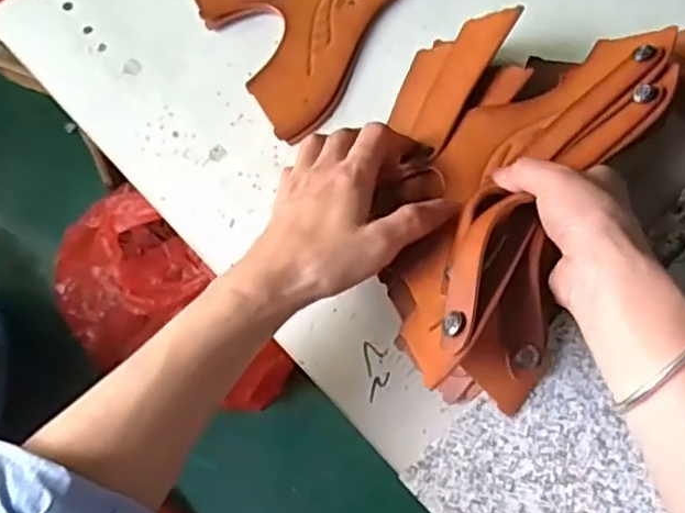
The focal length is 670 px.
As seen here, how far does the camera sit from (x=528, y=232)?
339 millimetres

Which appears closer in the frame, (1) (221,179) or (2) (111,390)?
(2) (111,390)

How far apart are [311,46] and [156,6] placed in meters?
0.121

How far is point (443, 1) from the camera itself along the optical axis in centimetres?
48.5

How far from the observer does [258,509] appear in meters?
1.111

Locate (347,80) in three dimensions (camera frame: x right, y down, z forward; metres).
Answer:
(0.006, -0.120, 0.473)

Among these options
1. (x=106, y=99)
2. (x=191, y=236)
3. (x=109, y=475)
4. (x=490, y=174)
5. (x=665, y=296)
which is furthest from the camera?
(x=106, y=99)

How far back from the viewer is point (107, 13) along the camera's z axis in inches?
20.95

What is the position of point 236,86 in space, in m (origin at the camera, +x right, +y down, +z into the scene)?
(-0.068, -0.116, 0.487)

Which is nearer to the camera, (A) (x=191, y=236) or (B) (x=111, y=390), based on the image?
(B) (x=111, y=390)

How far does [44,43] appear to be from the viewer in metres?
0.532

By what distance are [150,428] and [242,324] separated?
62mm

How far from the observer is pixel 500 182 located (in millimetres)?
360

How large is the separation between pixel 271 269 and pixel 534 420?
0.512ft

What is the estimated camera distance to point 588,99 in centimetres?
37.6

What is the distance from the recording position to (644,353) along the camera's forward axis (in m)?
0.281

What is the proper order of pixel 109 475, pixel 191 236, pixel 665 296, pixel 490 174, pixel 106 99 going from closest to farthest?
pixel 665 296 → pixel 109 475 → pixel 490 174 → pixel 191 236 → pixel 106 99

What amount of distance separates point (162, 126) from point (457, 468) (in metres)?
0.302

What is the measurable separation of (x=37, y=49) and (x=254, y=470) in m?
0.781

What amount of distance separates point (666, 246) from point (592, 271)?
0.091 meters

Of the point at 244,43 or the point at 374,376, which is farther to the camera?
the point at 244,43

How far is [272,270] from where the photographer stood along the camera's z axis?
0.339 metres

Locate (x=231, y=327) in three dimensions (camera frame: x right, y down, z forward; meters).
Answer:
(-0.050, 0.034, 0.331)
